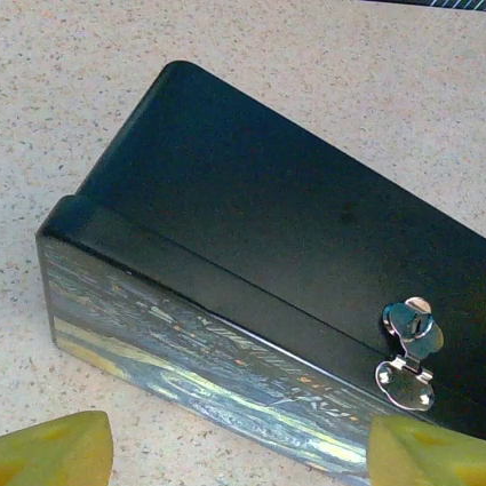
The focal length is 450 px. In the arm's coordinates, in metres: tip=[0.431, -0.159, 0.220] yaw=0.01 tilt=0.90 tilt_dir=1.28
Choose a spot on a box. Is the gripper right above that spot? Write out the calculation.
Box: at (233, 268)
Where the gripper would land: (124, 442)
Gap right in the picture ≈ 0.009 m
Gap up in the picture ≈ 0.051 m
Picture right, in the arm's axes = (cos(yaw), sin(yaw)) = (cos(0.01), sin(0.01)) = (1.000, 0.010)
Picture up, in the arm's axes = (-sin(yaw), cos(yaw)) = (-0.010, 1.000)
Move = gap right · picture right + gap up · picture up = 0.009 · (1.000, 0.010) + 0.051 · (-0.010, 1.000) = (0.008, 0.051) m
New position = tip + move = (0.431, -0.159) + (0.008, 0.051) = (0.439, -0.108) m
Length of the move = √(0.008² + 0.051²) = 0.052 m
Lined up (within 0.02 m)? 0.052 ≥ 0.02, so no
